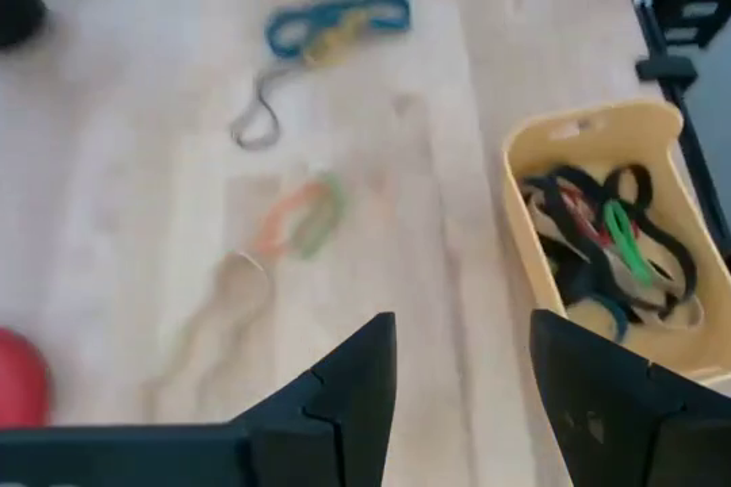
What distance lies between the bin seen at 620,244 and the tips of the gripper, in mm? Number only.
264
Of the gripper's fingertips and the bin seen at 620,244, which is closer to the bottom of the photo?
the gripper's fingertips
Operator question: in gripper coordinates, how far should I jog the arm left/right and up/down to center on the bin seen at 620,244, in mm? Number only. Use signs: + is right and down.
141, 55
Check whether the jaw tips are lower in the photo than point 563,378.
no
